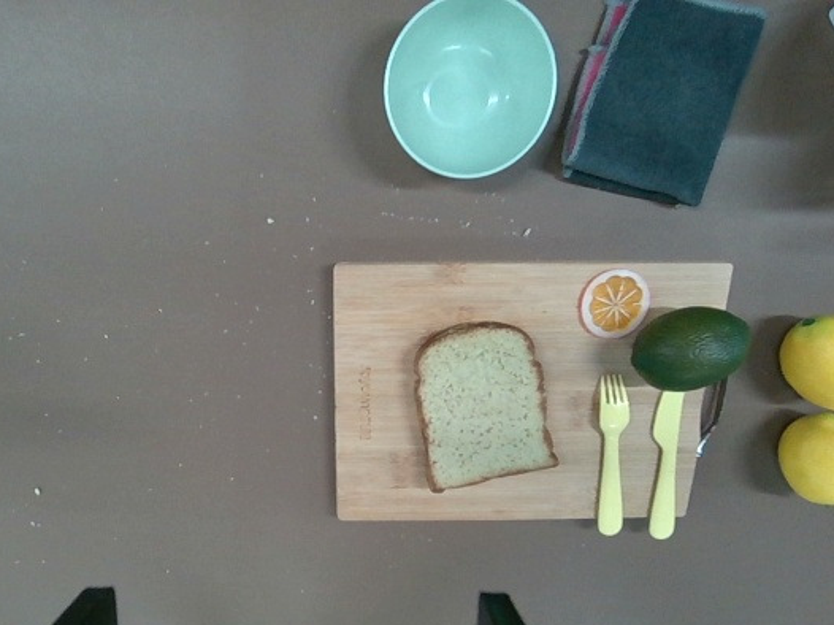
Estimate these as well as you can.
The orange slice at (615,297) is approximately 6 cm in width.
